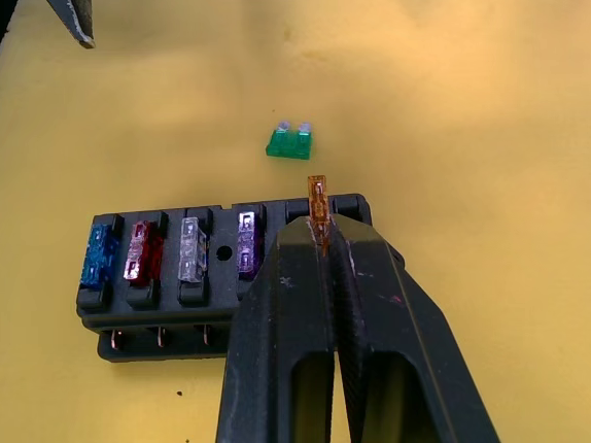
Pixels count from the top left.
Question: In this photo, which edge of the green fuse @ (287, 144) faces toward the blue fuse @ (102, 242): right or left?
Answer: left

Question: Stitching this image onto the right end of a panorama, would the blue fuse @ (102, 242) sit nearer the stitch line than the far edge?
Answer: yes

